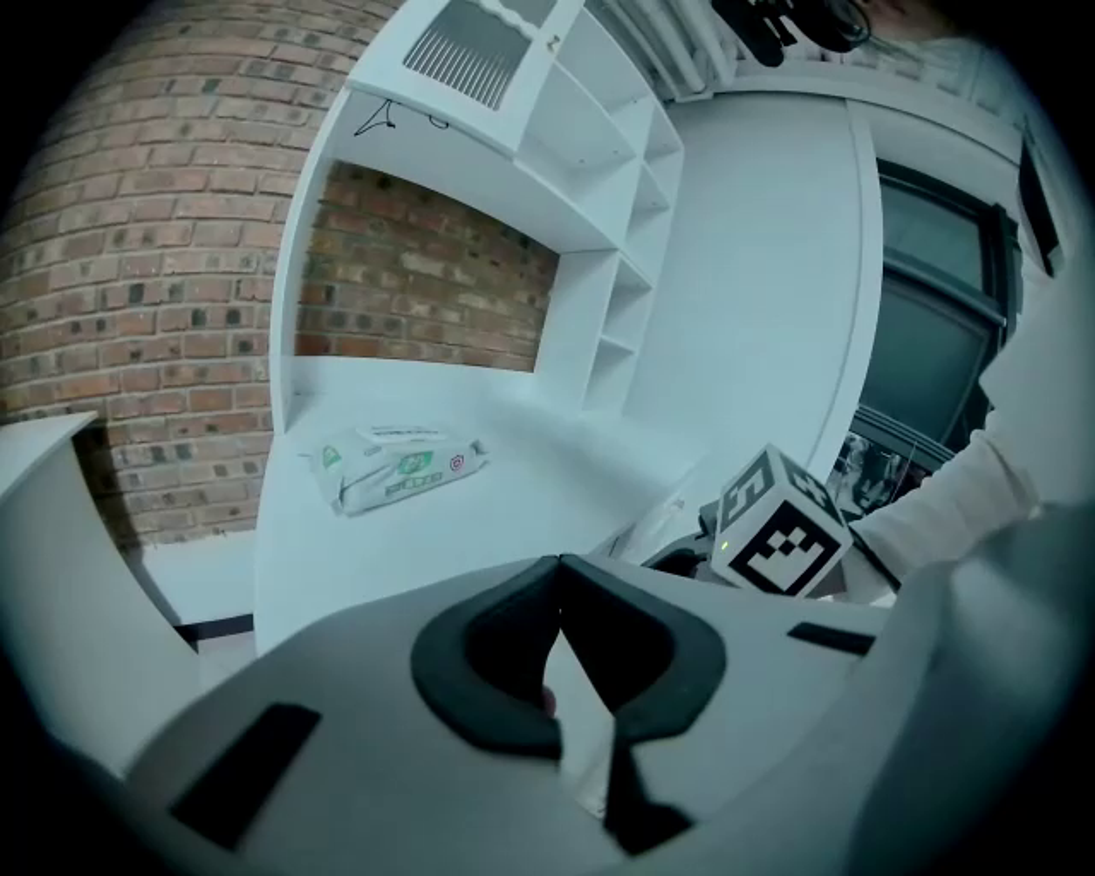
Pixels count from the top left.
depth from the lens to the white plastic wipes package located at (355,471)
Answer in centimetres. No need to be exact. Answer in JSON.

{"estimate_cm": 18}

